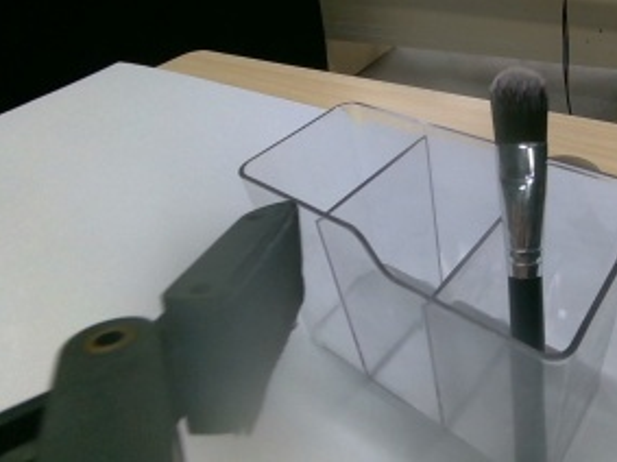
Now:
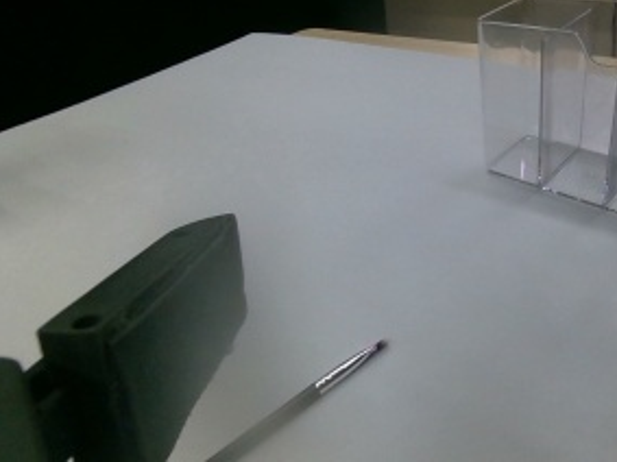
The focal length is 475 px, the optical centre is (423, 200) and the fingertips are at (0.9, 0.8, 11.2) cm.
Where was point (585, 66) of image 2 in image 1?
[378, 273]
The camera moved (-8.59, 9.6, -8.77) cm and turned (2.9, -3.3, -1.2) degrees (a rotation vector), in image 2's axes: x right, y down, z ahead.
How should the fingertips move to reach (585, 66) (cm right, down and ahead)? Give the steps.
Match in image 1: (378, 273)
Lens distortion: small
With the camera's turn undone = (378, 273) rotated by (-2.9, 3.3, 1.2) degrees = (403, 297)
Parallax in y = 297 - 66 = 231 px
Pixels from centre = 297 - 200 = 97 px
Depth = (focal length × move down - pixels from centre × move ahead) / parallax = (475 × 9.6 - 97 × (-8.77)) / 231 = (4560 - (-850.69)) / 231 = 5410.69 / 231 = 23.4 cm
Right of the camera = (x - centre x) × depth / focal length = (585 - 423) × 23.4 / 475 = 8.0 cm
Down from the camera = (y - centre y) × depth / focal length = (66 - 200) × 23.4 / 475 = -6.6 cm
From the fingertips = (right, down, depth) - fingertips = (8.0, -6.6, 23.4) - (0.9, 0.8, 11.2) = (7.1, -7.4, 12.2) cm
Would the fingertips close on that exact spot? no
